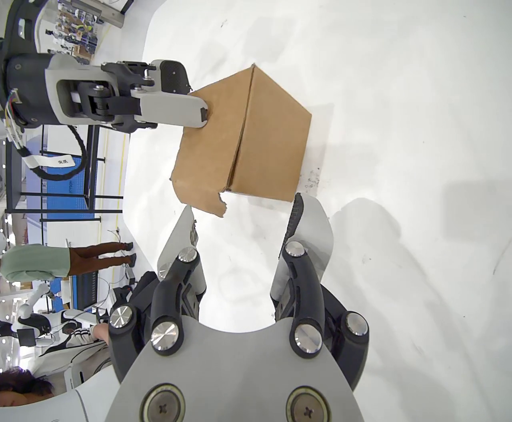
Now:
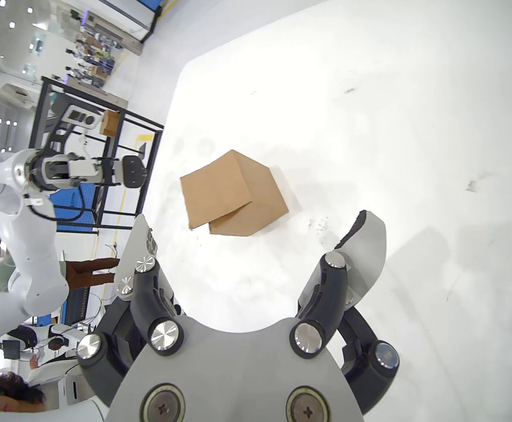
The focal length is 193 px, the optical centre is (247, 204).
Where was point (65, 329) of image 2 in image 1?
[77, 314]
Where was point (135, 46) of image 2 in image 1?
[116, 18]
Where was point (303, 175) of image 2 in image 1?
hidden
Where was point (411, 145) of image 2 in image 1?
[432, 46]
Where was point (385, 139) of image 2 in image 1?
[392, 45]
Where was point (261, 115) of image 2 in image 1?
[232, 51]
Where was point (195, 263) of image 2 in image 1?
hidden
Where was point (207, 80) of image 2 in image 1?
[174, 27]
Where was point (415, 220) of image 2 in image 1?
[442, 157]
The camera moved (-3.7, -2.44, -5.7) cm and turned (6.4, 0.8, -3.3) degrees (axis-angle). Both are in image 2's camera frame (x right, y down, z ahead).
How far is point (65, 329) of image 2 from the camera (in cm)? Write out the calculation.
In image 1: (77, 314)
Lens distortion: too large to triangulate
Depth ≈ 175.7 cm
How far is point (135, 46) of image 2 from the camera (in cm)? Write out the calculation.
In image 1: (116, 18)
Lens distortion: too large to triangulate
Depth ≈ 351.4 cm
